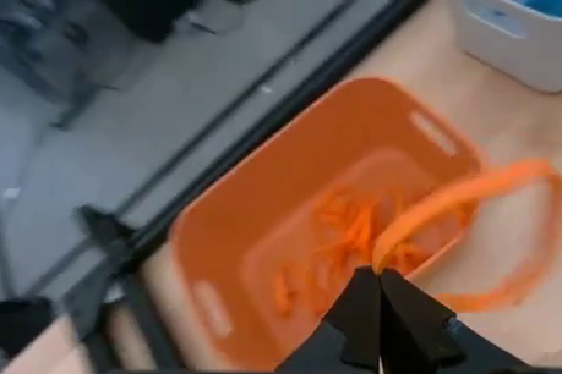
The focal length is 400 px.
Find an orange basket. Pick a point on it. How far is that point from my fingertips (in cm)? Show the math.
Where the fingertips would meet: pixel (373, 293), depth ≈ 11.0 cm
Orange basket: pixel (224, 246), depth ≈ 32.9 cm
Ahead = object depth - fingertip depth = 32.9 - 11.0 = 21.9 cm
Right of the fingertips ≈ -10.3 cm
Down from the fingertips ≈ 0.0 cm
Distance = √(ahead² + right² + down²) = √(21.9² + (-10.3)² + 0.0²) = 24.2 cm
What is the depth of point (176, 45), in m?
2.083
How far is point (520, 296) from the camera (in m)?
0.271
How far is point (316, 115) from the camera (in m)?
0.301
